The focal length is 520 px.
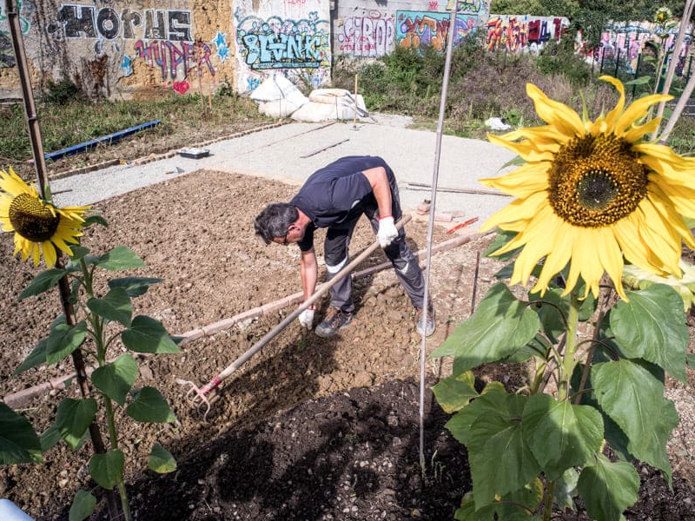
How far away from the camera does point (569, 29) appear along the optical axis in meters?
27.5

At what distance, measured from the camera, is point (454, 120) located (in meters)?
13.3

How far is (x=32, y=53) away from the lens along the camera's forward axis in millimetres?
12604

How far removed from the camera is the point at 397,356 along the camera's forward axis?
396 cm

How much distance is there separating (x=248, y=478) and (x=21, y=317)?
2944 millimetres

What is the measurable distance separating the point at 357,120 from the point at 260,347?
10708mm

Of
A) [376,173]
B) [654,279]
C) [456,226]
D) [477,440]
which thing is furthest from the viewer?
[456,226]

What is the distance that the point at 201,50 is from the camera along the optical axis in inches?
614

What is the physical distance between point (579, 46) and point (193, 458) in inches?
1152

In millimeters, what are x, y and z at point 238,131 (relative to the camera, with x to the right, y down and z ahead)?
(-2456, -2910, 11775)

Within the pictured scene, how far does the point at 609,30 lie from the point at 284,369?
29.7 metres

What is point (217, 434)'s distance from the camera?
329 centimetres

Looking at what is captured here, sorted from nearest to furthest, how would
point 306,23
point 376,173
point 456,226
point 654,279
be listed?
point 654,279, point 376,173, point 456,226, point 306,23

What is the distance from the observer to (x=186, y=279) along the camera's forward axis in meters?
5.13

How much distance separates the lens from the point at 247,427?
3172mm

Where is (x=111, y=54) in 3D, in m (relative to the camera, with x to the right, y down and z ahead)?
(-6.21, -5.44, 13.82)

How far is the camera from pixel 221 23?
16.0 meters

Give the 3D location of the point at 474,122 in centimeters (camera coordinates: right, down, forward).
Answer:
(311, -338, 1263)

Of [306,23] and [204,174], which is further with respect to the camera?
[306,23]

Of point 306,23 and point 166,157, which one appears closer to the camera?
point 166,157

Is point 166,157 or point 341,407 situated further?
point 166,157

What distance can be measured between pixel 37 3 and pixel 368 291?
12.3 meters

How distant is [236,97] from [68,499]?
586 inches
